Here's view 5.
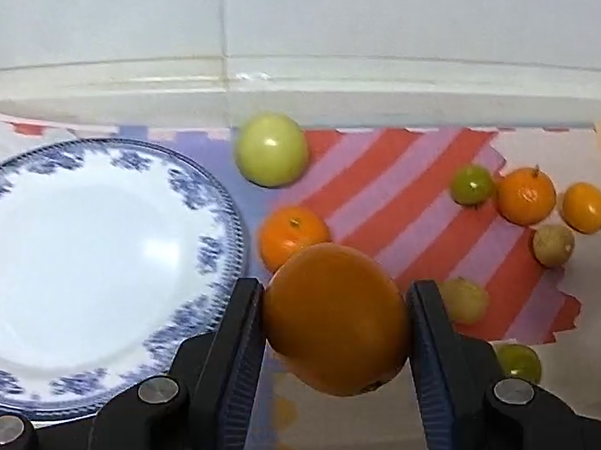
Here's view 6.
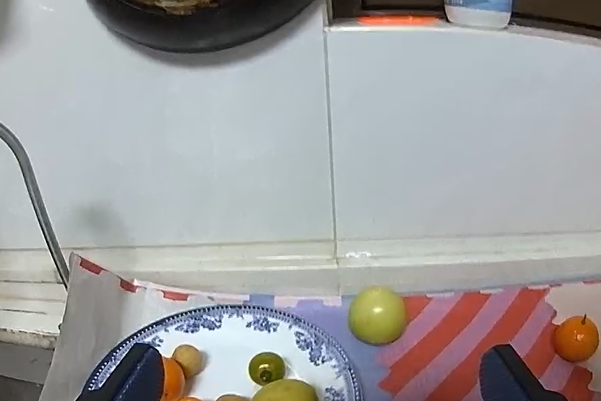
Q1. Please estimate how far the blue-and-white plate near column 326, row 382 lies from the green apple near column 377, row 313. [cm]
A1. 6.9 cm

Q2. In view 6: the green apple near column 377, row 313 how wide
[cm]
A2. 4.9 cm

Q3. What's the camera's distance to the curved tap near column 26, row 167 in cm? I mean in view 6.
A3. 24.4 cm

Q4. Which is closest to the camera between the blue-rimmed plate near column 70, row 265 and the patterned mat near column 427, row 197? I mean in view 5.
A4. The blue-rimmed plate

